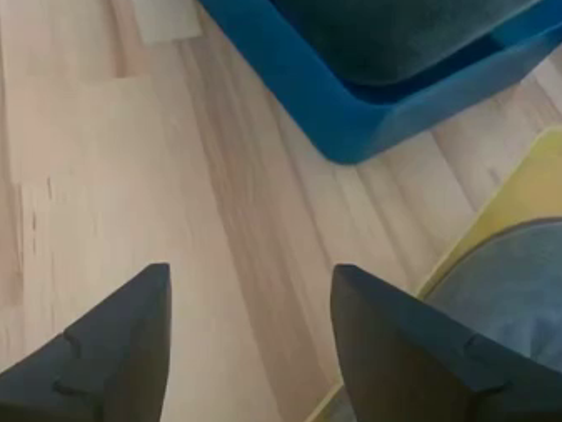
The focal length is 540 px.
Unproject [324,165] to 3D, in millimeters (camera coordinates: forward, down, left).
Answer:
(329, -27, -24)

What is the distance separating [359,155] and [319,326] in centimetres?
10.0

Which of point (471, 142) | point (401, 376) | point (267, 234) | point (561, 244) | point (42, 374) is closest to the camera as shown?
point (42, 374)

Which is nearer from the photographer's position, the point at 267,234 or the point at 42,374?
the point at 42,374

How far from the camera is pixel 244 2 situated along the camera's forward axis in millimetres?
319

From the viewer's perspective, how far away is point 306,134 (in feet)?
1.103

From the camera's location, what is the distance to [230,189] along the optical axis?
31.2 cm

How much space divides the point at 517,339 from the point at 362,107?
0.126 meters

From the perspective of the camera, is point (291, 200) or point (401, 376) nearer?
point (401, 376)

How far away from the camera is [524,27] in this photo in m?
0.378

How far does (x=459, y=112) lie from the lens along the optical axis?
0.365 metres

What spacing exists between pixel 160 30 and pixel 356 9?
0.147m

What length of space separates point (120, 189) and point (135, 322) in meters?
0.238

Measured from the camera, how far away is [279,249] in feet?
0.981

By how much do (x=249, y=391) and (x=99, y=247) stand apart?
4.22 inches

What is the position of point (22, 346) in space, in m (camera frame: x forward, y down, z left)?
(0.252, 0.066, 0.126)

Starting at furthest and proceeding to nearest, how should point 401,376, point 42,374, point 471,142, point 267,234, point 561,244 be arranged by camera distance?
1. point 471,142
2. point 267,234
3. point 561,244
4. point 401,376
5. point 42,374

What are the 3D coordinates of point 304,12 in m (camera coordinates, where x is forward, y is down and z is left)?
(0.293, -0.107, -0.012)

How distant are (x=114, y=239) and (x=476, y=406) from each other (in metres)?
0.248

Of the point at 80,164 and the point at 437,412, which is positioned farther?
the point at 80,164

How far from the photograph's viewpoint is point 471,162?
1.140ft

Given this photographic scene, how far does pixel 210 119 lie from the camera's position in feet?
1.091

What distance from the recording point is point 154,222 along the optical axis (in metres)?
0.294
